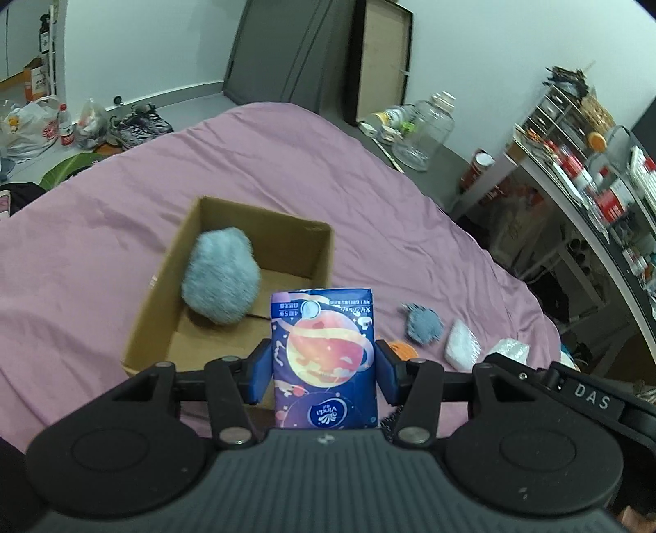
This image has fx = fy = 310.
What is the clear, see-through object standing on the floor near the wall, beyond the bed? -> It is a clear jug or bottle.
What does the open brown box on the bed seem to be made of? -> It seems to be made of cardboard.
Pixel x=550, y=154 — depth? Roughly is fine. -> 55 cm
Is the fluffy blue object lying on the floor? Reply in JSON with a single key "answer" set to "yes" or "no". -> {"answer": "no"}
